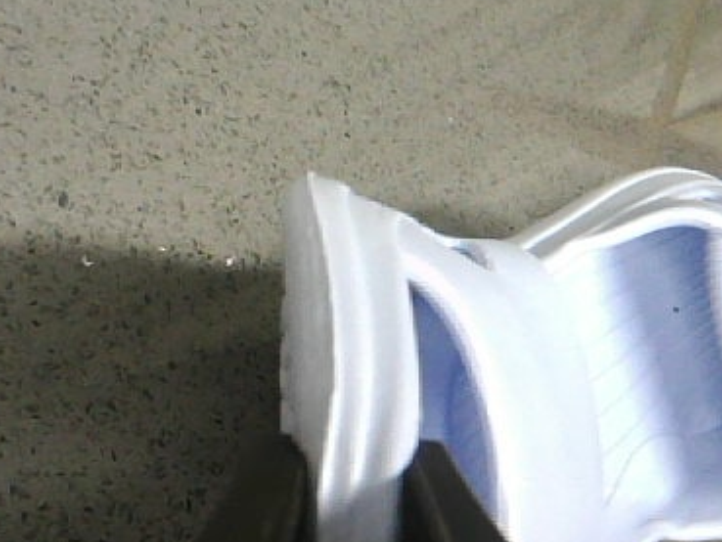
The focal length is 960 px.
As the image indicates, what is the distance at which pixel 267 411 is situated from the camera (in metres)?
0.29

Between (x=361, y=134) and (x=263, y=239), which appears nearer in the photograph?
(x=263, y=239)

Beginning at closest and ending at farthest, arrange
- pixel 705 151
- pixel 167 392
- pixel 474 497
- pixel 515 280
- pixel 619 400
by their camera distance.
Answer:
pixel 474 497 < pixel 515 280 < pixel 167 392 < pixel 619 400 < pixel 705 151

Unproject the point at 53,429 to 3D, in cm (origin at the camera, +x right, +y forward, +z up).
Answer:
(-7.5, 23.6, -3.8)

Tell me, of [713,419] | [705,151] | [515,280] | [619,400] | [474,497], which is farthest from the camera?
[705,151]

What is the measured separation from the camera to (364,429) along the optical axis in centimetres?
10.4

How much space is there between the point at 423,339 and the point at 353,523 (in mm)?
63

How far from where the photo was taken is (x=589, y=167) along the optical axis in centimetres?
54.9

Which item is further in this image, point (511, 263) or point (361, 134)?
point (361, 134)

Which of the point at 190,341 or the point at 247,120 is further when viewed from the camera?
the point at 247,120

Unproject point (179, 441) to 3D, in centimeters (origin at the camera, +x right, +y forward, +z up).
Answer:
(-4.9, 26.4, -4.6)

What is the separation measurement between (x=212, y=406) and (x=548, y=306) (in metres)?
0.11

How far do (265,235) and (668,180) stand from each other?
0.450 feet

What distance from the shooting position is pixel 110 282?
0.27 metres

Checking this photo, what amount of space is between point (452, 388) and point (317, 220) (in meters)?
0.05

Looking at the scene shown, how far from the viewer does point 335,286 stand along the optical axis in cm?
11.6

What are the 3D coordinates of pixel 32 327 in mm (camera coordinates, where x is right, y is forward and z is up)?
(-82, 243, -14)

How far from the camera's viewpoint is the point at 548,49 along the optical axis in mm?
569

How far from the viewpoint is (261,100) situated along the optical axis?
0.35 meters

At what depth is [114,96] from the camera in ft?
0.96

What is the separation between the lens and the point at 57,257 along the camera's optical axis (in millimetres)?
256

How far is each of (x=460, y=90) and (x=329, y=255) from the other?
362 millimetres

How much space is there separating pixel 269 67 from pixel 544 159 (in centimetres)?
20.2
